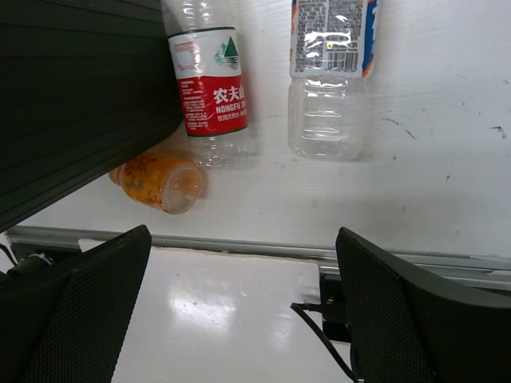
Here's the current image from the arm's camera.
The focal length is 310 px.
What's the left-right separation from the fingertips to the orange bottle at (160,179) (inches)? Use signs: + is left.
3.7

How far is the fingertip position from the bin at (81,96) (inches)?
5.8

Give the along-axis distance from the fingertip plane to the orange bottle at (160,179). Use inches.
5.4

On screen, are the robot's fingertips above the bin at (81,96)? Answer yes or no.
no

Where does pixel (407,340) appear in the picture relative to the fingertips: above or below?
below

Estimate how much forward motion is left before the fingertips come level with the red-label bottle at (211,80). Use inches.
6.7

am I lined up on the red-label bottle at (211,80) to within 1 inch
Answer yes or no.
no

